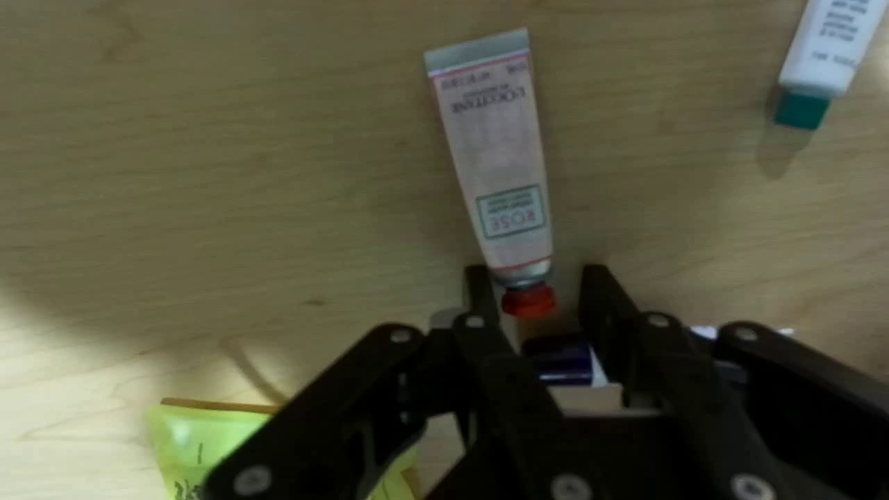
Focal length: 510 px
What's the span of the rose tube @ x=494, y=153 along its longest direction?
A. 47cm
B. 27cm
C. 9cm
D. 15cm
C
